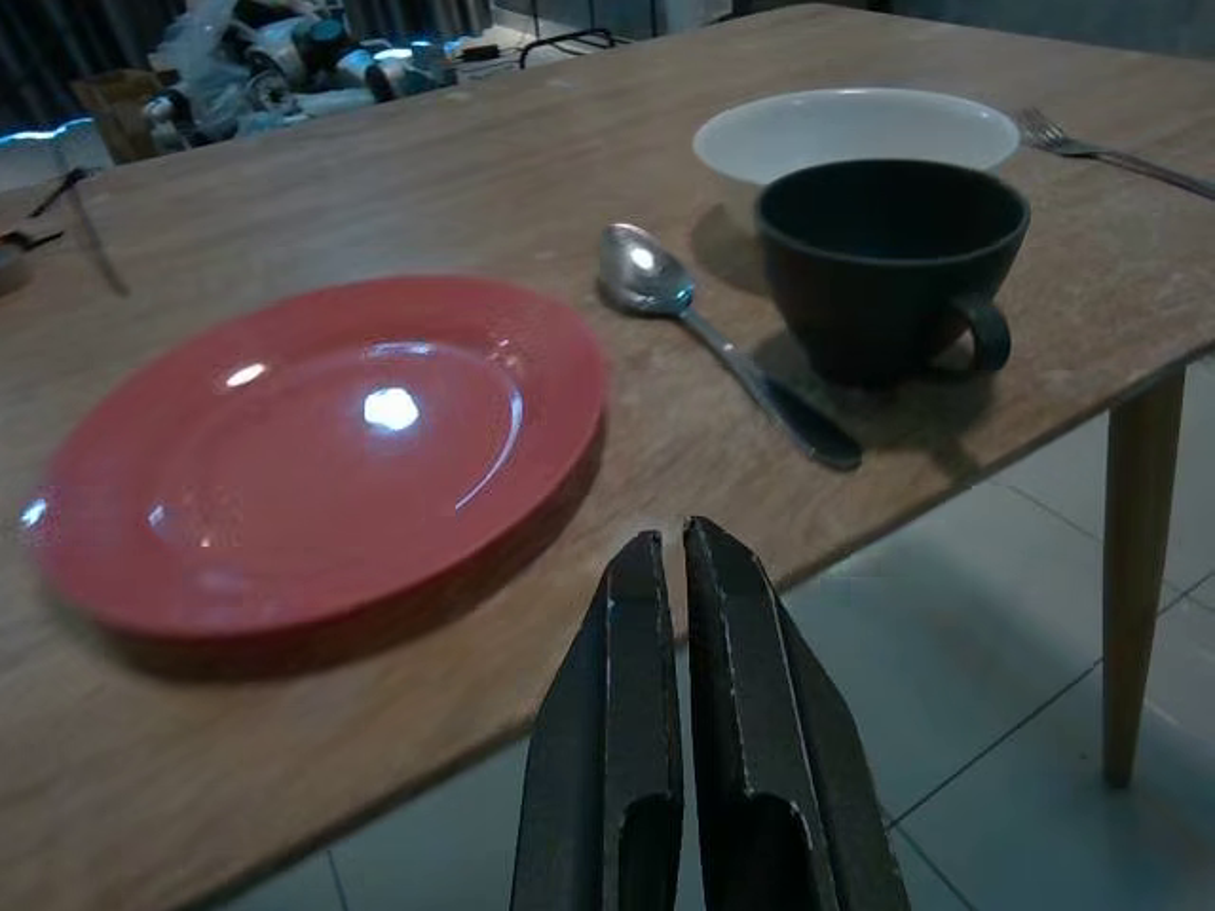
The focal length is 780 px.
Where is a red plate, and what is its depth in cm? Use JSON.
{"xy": [314, 443], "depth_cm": 30.3}
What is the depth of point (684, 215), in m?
0.45
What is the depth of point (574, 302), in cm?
37.8
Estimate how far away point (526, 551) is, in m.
0.25
